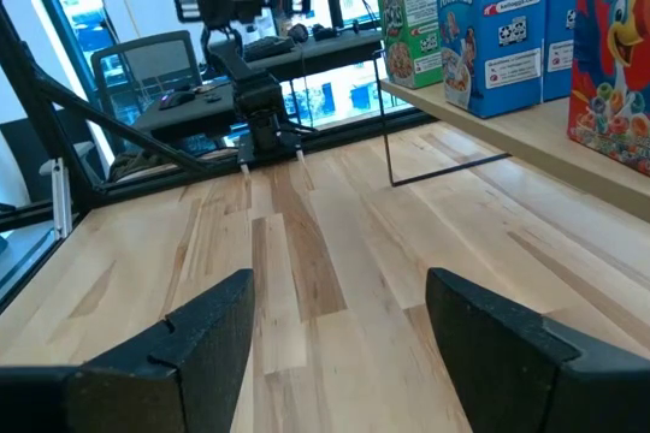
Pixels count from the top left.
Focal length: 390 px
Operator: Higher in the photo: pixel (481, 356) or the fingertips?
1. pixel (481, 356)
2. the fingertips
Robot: 2. the fingertips
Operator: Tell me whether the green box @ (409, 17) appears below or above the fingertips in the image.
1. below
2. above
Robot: 2. above
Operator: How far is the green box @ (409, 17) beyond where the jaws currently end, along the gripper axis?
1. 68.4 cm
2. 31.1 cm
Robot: 2. 31.1 cm
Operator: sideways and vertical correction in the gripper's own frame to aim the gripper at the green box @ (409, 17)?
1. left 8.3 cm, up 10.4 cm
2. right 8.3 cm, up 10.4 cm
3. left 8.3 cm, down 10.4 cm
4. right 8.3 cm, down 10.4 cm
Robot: 2. right 8.3 cm, up 10.4 cm
